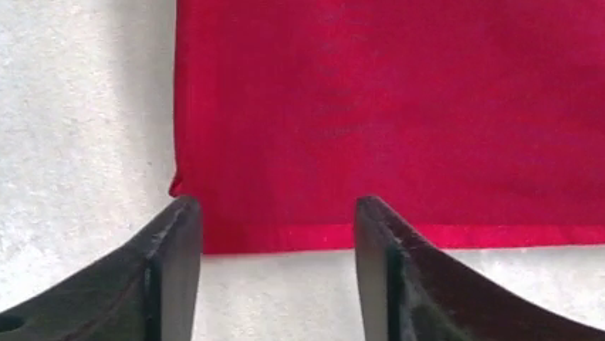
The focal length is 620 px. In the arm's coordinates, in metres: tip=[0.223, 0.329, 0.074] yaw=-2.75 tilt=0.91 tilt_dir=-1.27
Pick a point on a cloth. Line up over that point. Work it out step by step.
Cloth: pixel (490, 34)
Spot straight below the gripper: (258, 190)
Error right in the picture ≈ 0.083 m
Error up in the picture ≈ 0.055 m
Picture right, in the arm's axes = (cos(yaw), sin(yaw)) = (cos(-2.75), sin(-2.75)) = (-0.924, -0.382)
Picture up, in the arm's axes = (-sin(yaw), cos(yaw)) = (0.382, -0.924)
Move = error right × picture right + error up × picture up = 0.083 × (-0.924, -0.382) + 0.055 × (0.382, -0.924) = (-0.056, -0.083) m
Target = tip + move = (0.223, 0.329) + (-0.056, -0.083) = (0.167, 0.246) m
Distance to move = √((-0.056)² + (-0.083)²) = 0.100 m
Lined up before moving (within 0.02 m)? 0.100 ≥ 0.02, so no
